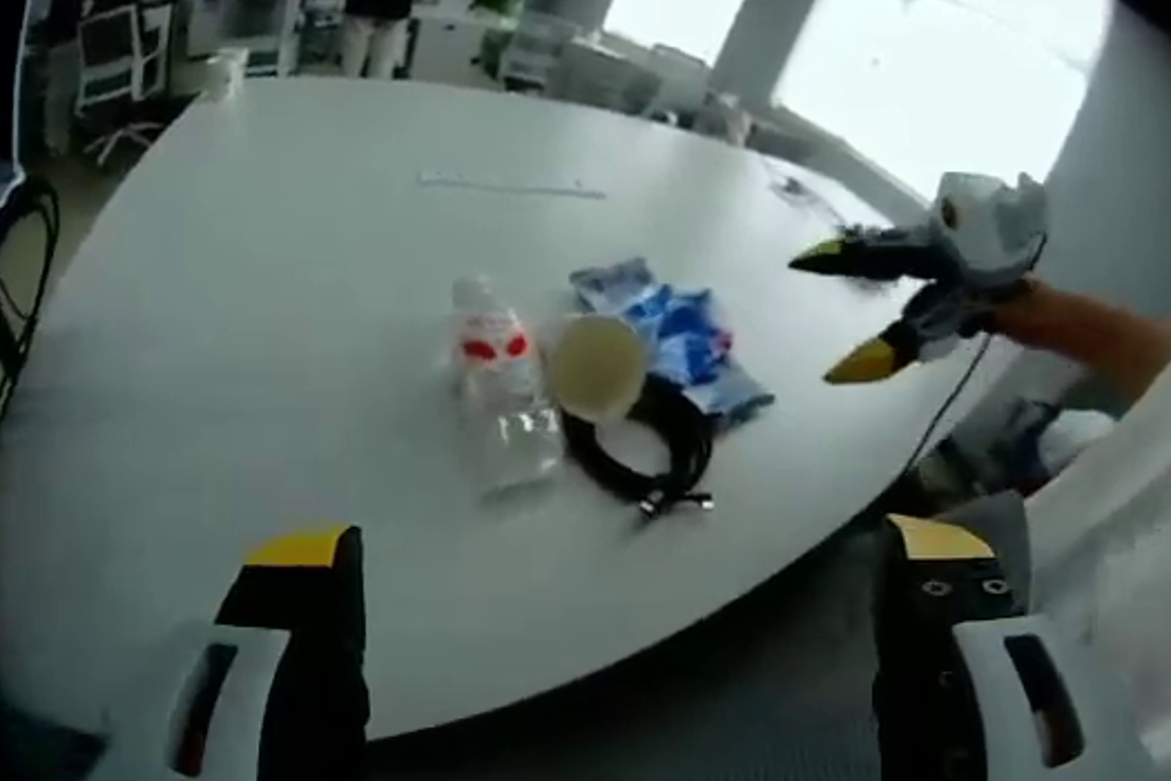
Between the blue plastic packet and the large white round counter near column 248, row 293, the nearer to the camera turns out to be the large white round counter.
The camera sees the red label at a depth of 0.30 meters.
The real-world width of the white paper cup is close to 0.07 meters.
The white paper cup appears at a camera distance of 0.31 meters.
